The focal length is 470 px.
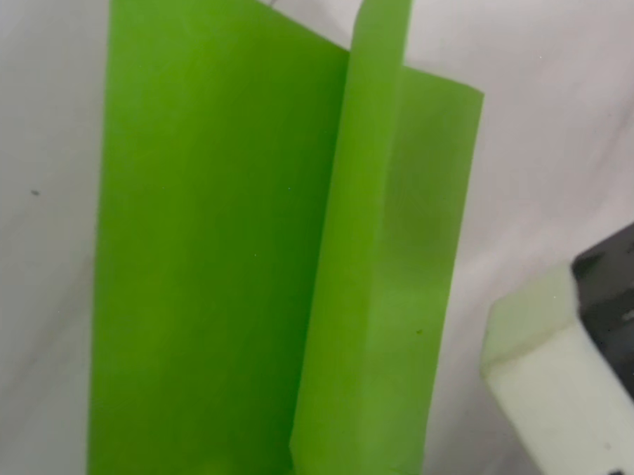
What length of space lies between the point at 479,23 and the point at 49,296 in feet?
0.410

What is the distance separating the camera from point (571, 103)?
147mm

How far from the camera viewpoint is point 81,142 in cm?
10.3

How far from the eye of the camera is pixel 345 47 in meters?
0.120

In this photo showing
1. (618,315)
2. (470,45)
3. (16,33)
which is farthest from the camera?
(470,45)

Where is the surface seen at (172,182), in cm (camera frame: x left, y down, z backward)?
(3.1, -1.1, -10.9)

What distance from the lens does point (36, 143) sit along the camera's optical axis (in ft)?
0.329

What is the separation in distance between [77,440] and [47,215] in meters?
0.047

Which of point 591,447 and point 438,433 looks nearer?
point 591,447

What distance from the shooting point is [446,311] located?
13.9cm

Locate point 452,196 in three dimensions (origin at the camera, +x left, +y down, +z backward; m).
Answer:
(-0.040, -0.011, -0.134)

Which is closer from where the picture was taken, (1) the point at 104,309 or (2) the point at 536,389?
(2) the point at 536,389

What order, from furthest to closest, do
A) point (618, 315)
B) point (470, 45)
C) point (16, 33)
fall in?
point (470, 45) > point (16, 33) > point (618, 315)

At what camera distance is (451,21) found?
12.9 centimetres

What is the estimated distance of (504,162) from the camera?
0.140 metres

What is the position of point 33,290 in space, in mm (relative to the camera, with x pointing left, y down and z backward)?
(58, 11, -103)

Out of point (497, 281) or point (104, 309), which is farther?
point (497, 281)

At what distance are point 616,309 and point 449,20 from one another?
9.1cm

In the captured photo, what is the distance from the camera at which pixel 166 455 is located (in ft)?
0.373

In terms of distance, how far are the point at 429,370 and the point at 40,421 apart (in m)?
0.099

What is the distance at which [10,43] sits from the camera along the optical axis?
0.320 ft

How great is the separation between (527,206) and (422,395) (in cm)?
6.4
